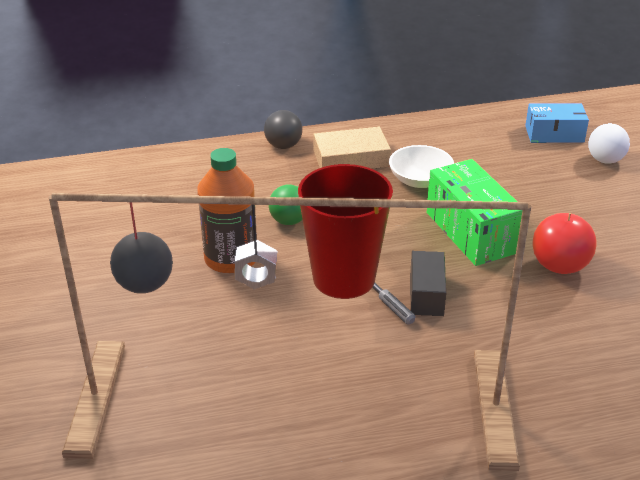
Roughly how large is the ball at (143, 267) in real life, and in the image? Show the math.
True size ≈ 5.6 cm
Edges: (127, 235), (155, 289)
Apparent size = √((155 − 127)² + (289 − 235)²) = 61 px
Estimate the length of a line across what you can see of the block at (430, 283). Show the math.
True size ≈ 4.1 cm
Edges: (410, 283), (445, 283)
Apparent size = 445 − 410 = 35 px
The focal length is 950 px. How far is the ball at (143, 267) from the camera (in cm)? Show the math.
Distance = focal length × true size / apparent size = 950 × 5.6 / 61 = 87.2 cm
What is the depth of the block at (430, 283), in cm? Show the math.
Distance = focal length × true size / apparent size = 950 × 4.1 / 35 = 111.3 cm
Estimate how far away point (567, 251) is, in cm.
113.3
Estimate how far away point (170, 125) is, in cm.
320.6
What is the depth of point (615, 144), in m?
1.335
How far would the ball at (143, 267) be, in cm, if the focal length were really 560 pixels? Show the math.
Distance = focal length × true size / apparent size = 560 × 5.6 / 61 = 51.4 cm
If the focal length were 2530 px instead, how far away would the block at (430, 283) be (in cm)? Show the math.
Distance = focal length × true size / apparent size = 2530 × 4.1 / 35 = 296.4 cm
